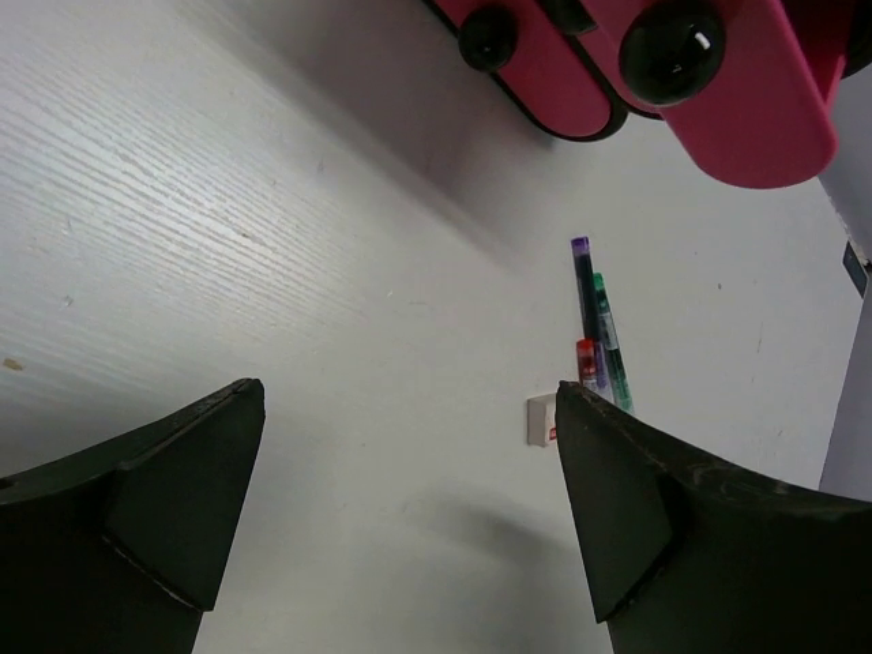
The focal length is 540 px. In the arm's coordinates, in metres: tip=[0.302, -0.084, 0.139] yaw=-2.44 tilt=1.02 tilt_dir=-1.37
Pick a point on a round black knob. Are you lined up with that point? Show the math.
Round black knob: pixel (673, 47)
Spot straight below the gripper: (247, 358)
Gap right in the image ≈ 0.069 m
Gap up in the image ≈ 0.102 m
Image right, in the arm's axes = (cos(yaw), sin(yaw)) = (cos(-2.44), sin(-2.44)) = (-0.764, -0.645)
Image up, in the arm's axes = (-sin(yaw), cos(yaw)) = (0.645, -0.764)
Move = gap right * image right + gap up * image up = 0.069 * (-0.764, -0.645) + 0.102 * (0.645, -0.764) = (0.013, -0.122) m
New position = tip + move = (0.302, -0.084) + (0.013, -0.122) = (0.315, -0.206) m
Distance to move = sqrt(0.013^2 + (-0.122)^2) = 0.123 m
Lined up (within 0.02 m)? 0.123 >= 0.02, so no
